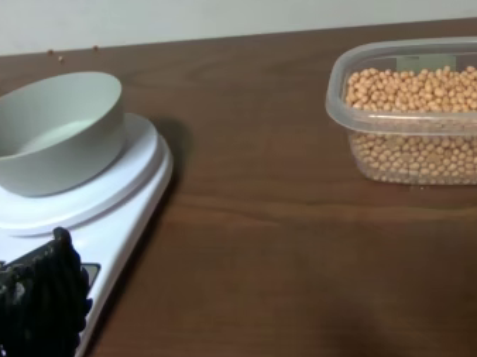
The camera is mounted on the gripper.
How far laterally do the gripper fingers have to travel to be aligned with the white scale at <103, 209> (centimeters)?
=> Close to 14.1 centimeters to the left.
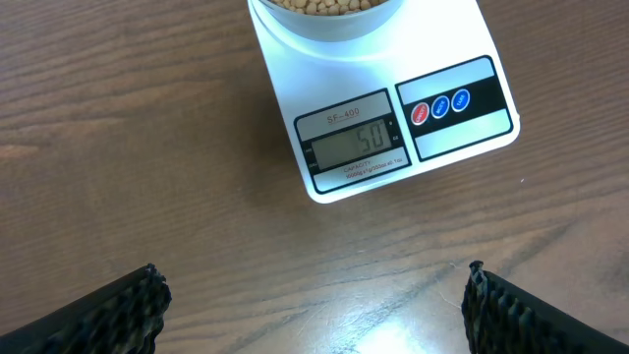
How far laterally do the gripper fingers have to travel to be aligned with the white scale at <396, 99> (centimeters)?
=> Close to 5.4 centimeters to the right.
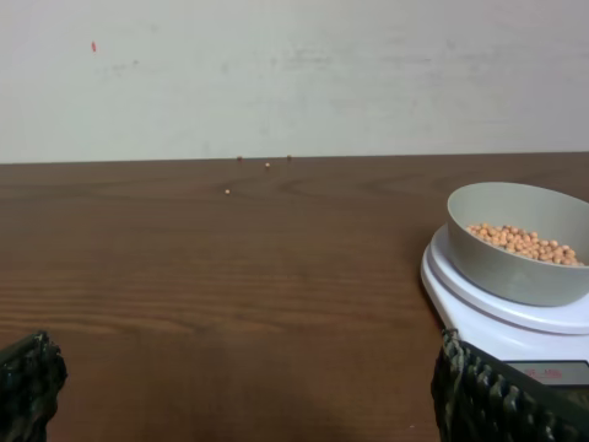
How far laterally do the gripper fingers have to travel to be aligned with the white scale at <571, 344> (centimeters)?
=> Close to 22.2 centimeters to the right.
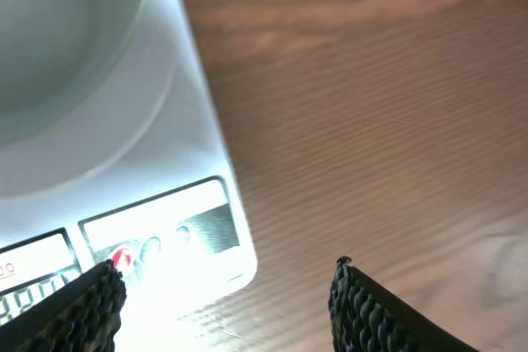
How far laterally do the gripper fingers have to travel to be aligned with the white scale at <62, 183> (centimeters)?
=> Close to 6.4 centimeters to the left.
